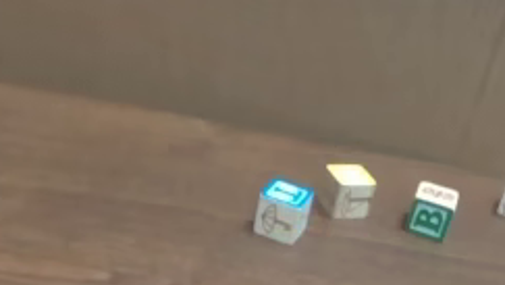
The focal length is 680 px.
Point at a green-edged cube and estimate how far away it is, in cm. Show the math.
Pixel: (437, 198)
Edge pixels: (424, 236), (439, 189)
Apparent span = sqrt((439 - 424)^2 + (236 - 189)^2) = 49 px
True span: about 3.7 cm
Distance = focal length * true span / apparent span = 680 * 3.7 / 49 = 51.3 cm
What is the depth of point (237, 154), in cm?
57.4
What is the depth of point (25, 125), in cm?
55.3
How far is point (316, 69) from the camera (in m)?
0.609
